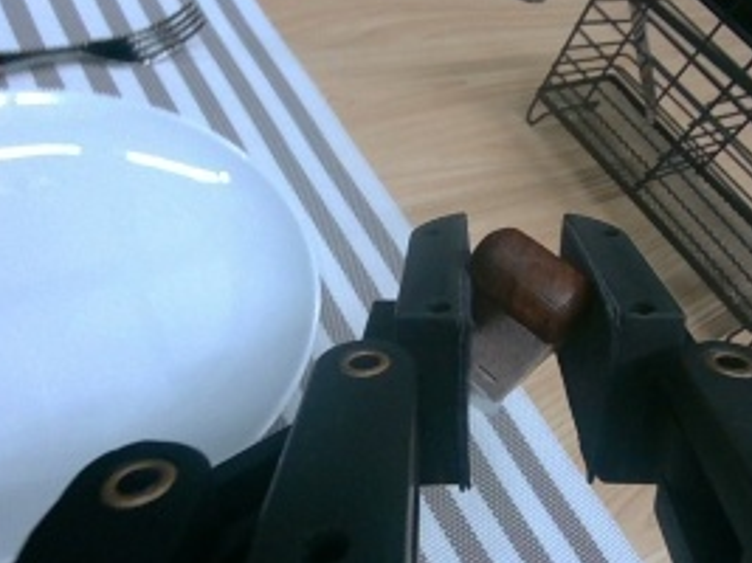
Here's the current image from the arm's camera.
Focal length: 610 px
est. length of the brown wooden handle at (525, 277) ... 1.8 centimetres.
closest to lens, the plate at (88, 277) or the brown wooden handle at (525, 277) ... The brown wooden handle.
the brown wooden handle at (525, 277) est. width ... 1.1 centimetres.
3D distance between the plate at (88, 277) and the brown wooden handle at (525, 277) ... 22.3 centimetres.
